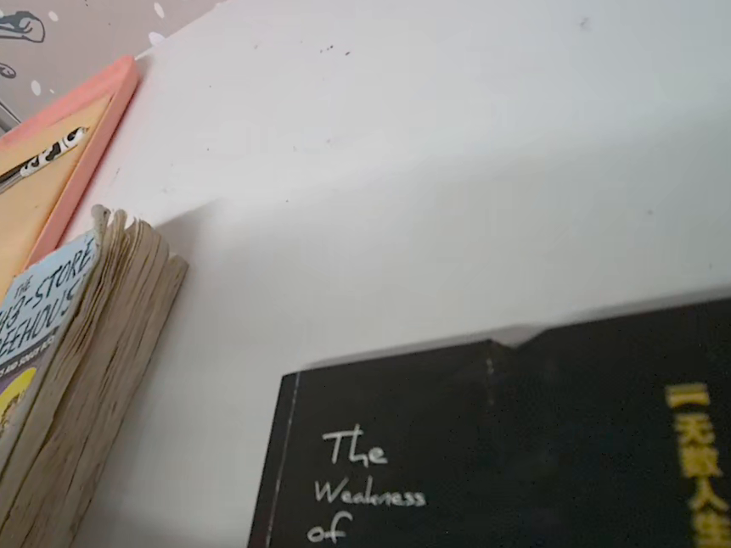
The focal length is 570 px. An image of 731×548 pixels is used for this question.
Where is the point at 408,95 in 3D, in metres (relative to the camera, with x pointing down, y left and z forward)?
(-0.054, -0.011, 0.201)

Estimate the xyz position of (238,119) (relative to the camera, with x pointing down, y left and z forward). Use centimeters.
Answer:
(-6.7, 6.0, 26.2)

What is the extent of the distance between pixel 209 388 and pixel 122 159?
21.0 centimetres

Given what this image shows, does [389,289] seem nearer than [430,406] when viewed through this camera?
No

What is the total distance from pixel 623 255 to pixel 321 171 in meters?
0.100

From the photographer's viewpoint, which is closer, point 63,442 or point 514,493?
point 514,493

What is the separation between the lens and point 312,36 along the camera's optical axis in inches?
10.87

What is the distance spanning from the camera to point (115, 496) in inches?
5.96

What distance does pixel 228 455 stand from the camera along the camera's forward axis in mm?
148

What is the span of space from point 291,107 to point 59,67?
41.9 cm

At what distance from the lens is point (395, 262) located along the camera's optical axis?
6.13 inches

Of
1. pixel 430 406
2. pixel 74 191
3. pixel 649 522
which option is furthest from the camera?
pixel 74 191

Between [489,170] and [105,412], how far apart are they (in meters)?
0.130

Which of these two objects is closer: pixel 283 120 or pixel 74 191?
pixel 283 120

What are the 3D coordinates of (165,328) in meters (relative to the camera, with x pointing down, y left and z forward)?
(0.018, 0.070, 0.189)

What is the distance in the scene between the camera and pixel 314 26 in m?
0.282

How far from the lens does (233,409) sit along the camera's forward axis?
6.10 inches

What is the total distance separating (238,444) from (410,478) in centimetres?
5.8

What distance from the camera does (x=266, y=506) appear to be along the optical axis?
0.391 ft

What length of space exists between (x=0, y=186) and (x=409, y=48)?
1.148 ft

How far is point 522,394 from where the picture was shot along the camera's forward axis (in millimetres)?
108

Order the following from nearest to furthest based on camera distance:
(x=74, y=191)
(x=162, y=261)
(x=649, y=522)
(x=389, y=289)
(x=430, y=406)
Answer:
(x=649, y=522), (x=430, y=406), (x=389, y=289), (x=162, y=261), (x=74, y=191)

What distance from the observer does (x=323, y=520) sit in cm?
10.9
